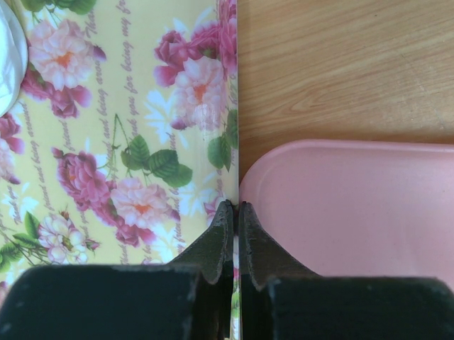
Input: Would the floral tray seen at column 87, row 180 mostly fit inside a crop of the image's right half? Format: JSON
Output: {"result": "no"}
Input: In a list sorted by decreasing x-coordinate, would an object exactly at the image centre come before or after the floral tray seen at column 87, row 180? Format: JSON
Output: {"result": "before"}
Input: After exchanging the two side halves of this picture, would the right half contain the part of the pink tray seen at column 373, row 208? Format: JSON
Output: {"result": "no"}
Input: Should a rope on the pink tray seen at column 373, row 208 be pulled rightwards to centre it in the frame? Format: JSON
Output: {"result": "no"}
